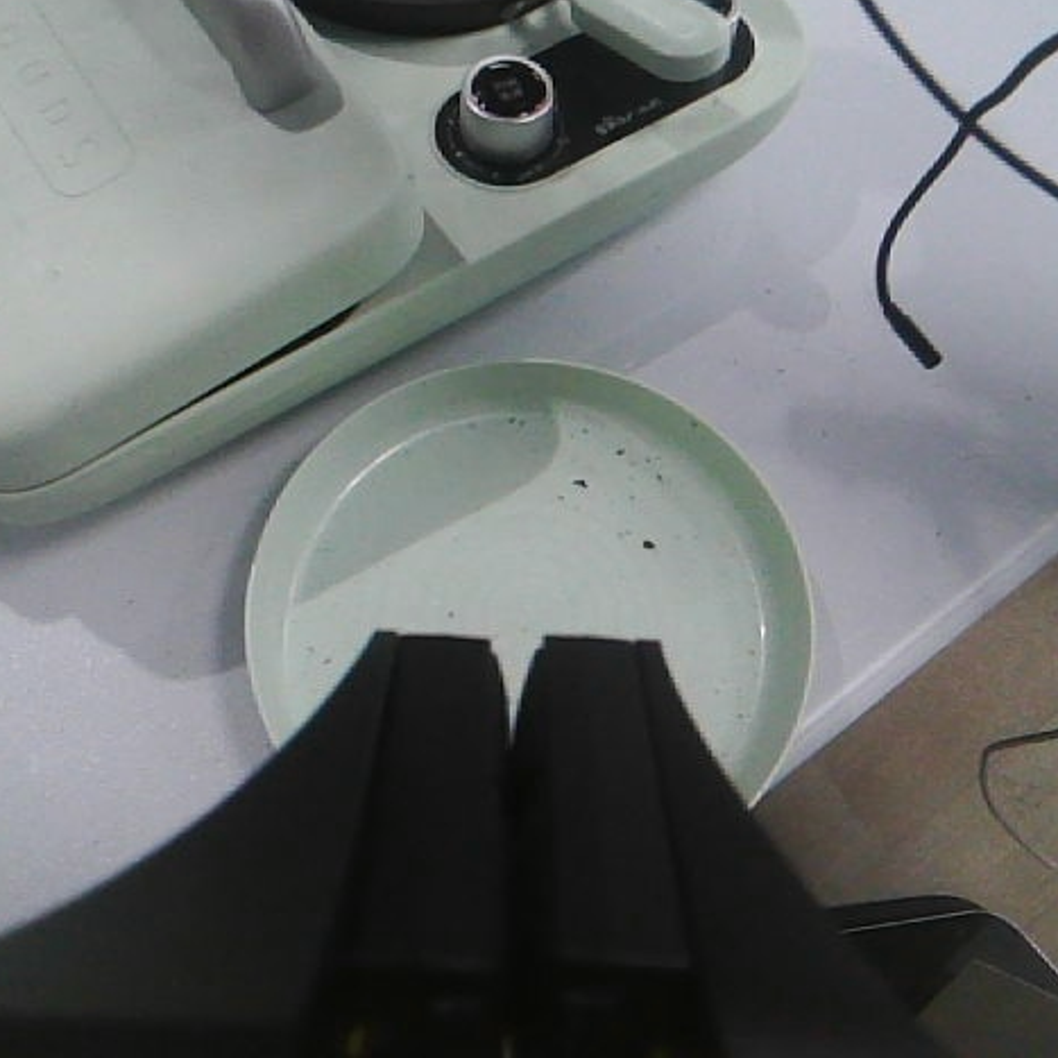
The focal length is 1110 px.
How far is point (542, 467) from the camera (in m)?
0.40
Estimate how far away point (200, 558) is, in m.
0.38
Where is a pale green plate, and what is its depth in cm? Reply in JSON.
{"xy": [508, 504], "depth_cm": 39.5}
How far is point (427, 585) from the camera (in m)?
0.38
